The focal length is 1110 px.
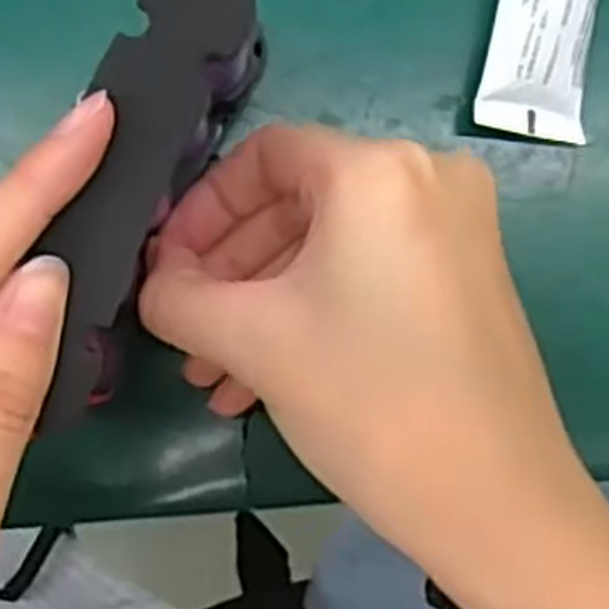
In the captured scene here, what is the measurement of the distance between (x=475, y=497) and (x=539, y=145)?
0.441 ft

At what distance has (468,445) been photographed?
0.806 ft

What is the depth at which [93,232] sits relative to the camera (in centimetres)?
23.3

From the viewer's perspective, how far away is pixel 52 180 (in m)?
0.222

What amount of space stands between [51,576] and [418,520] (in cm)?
26.6

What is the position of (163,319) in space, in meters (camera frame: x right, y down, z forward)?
(-0.034, 0.003, 0.273)

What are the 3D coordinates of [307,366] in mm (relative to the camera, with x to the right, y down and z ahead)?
(1, 13, 249)

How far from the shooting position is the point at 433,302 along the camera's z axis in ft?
0.802

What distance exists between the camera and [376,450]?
9.65 inches

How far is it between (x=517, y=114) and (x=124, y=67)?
0.457ft

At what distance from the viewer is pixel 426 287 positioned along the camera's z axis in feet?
0.802

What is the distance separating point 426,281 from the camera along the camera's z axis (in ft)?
0.802

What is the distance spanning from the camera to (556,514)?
24.8cm

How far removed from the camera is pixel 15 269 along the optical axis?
0.742 ft

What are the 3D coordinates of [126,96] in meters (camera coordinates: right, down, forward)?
(-0.038, -0.044, 0.232)
